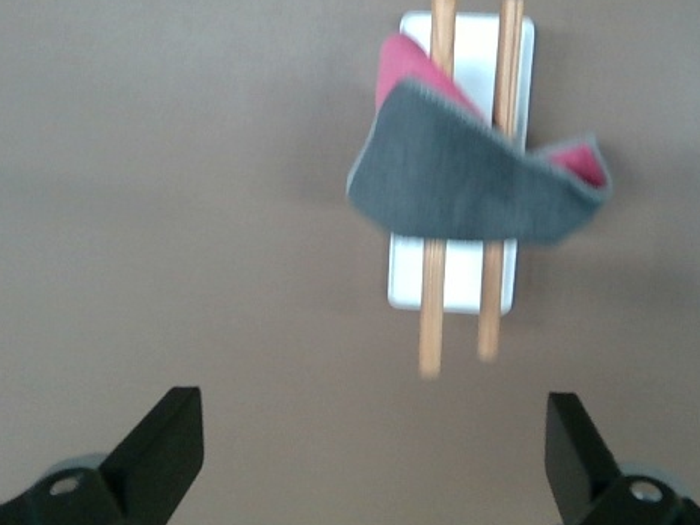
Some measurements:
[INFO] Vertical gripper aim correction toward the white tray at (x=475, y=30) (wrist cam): up
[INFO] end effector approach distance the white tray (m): 0.312
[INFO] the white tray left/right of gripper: right
